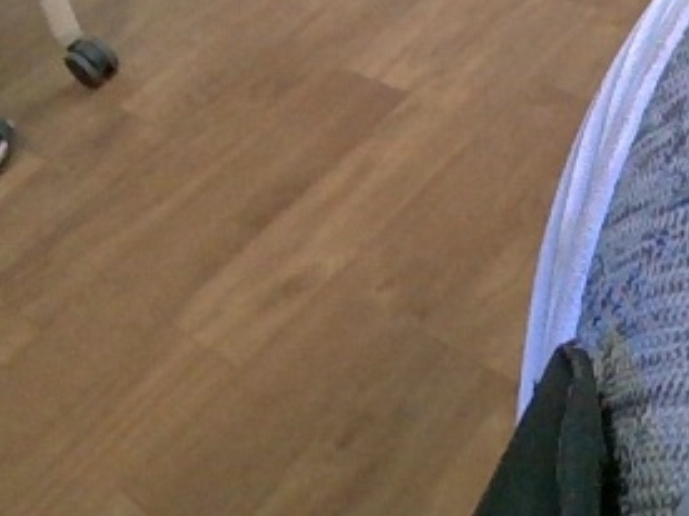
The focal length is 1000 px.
Order the surface at (612, 331) and the surface at (141, 487) by distance to the camera: which is closest? Closer: the surface at (612, 331)
Order the surface at (61, 83) and the surface at (311, 339) by distance to the camera: which is closest? Closer: the surface at (311, 339)
Order the surface at (447, 422) and the surface at (687, 331) by distance to the camera: which is closest? Closer: the surface at (687, 331)
How far into the scene is the surface at (590, 427), counting from the camera? I'd estimate 7.7 cm.
